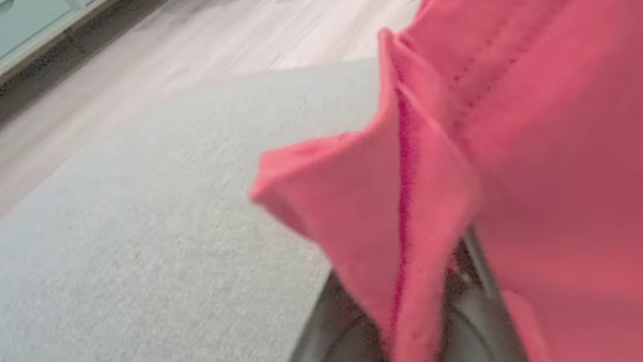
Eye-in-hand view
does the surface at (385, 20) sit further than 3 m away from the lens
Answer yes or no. No.
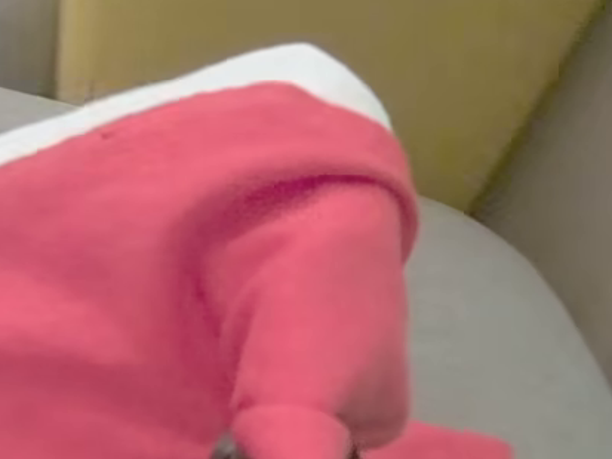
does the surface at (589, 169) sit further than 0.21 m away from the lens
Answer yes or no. Yes.
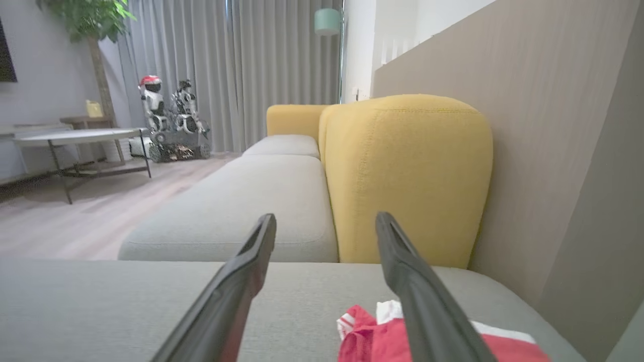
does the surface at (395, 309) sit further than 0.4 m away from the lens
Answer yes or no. No.
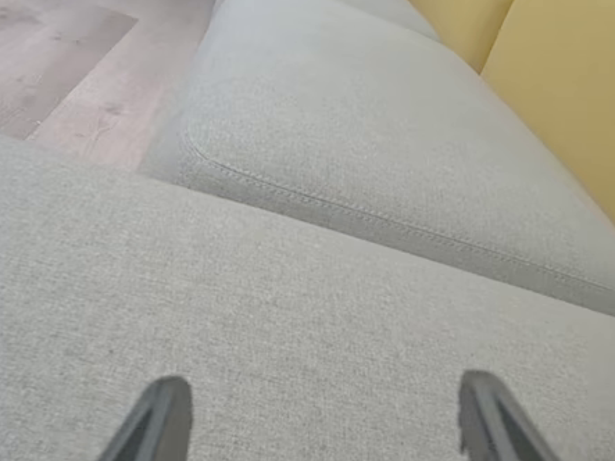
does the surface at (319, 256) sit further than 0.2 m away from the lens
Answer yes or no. Yes.
